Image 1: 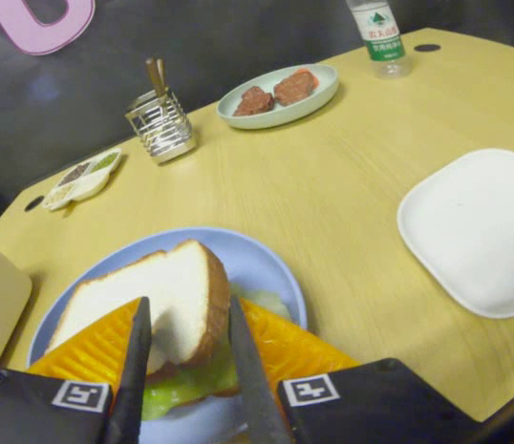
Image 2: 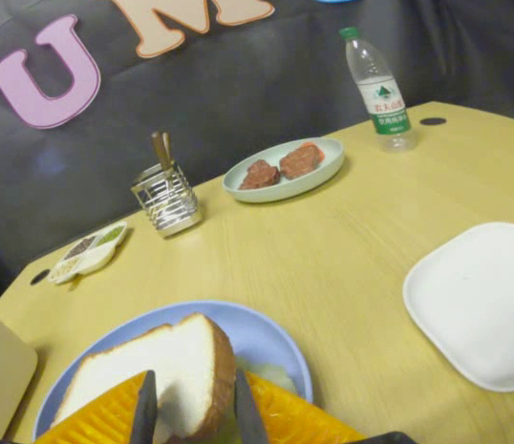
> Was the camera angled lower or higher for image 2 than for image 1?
higher
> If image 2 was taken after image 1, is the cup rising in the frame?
no
